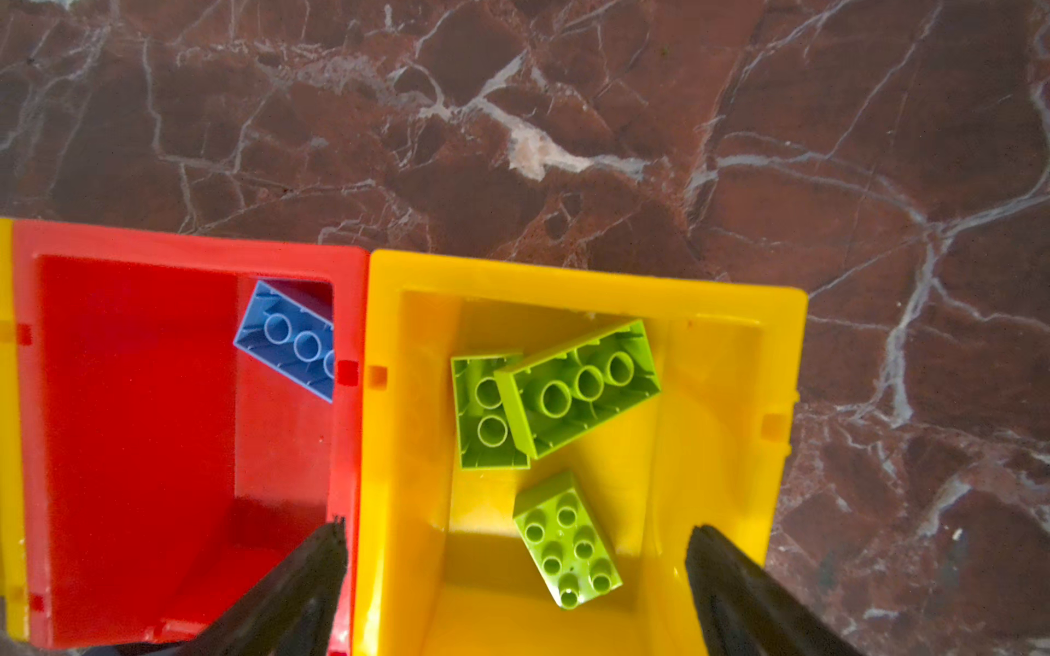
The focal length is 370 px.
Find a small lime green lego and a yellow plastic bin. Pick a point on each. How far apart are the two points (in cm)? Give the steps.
Small lime green lego: at (566, 543), depth: about 16.7 cm
Yellow plastic bin: at (680, 466), depth: about 15.0 cm
Difference across the image: about 5.8 cm
Depth difference = 16.7 - 15.0 = 1.7 cm
Distance = sqrt(difference across the image^2 + depth difference^2) = sqrt(5.8^2 + 1.7^2) = 6.0 cm
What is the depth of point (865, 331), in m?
0.166
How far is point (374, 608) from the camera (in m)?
0.117
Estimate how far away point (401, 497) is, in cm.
12.1
